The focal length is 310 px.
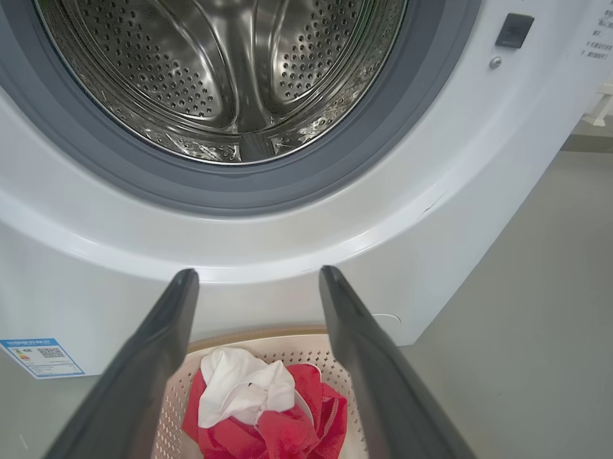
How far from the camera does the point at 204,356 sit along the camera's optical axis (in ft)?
1.153

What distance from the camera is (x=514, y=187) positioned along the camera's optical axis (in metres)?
0.305

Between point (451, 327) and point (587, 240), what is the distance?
0.673 meters

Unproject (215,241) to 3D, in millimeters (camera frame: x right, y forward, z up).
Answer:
(-96, 320, -13)

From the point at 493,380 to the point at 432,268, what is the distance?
35.1cm

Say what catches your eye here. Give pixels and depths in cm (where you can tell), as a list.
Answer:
- perforated steel drum (236, 71)
- blue-edged label sticker (41, 357): 35.4 cm

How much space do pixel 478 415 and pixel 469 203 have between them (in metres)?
0.395

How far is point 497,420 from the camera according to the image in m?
0.511

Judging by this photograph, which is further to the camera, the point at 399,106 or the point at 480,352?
the point at 480,352

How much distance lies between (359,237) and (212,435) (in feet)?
0.896

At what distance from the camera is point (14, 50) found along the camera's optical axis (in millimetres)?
173

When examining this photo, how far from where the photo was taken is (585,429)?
1.756 feet

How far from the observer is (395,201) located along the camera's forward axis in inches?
12.56

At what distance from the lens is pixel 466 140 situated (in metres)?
0.290

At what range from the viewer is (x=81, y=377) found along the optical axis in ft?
1.293

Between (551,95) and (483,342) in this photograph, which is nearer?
(551,95)

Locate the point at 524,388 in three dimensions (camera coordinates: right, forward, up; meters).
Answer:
(0.384, 0.565, -0.282)

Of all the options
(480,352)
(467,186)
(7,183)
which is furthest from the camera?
(480,352)
